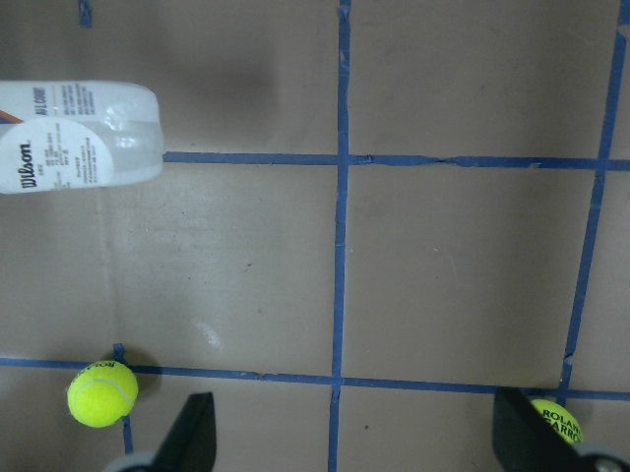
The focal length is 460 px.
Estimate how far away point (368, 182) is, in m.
0.440
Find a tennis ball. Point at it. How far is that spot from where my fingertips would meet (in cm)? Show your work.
Where the fingertips would meet: at (350, 400), depth ~ 16.0 cm
Tennis ball: at (103, 390), depth ~ 46.5 cm
Forward = object depth - fingertip depth = 46.5 - 16.0 = 30.5 cm
Right of the fingertips ~ -22.9 cm
Down from the fingertips ~ 10.0 cm
Total distance = sqrt(forward**2 + right**2 + down**2) = sqrt(30.5**2 + (-22.9)**2 + 10.0**2) = 39.4 cm
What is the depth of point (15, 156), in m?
0.293
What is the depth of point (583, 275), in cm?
44.5
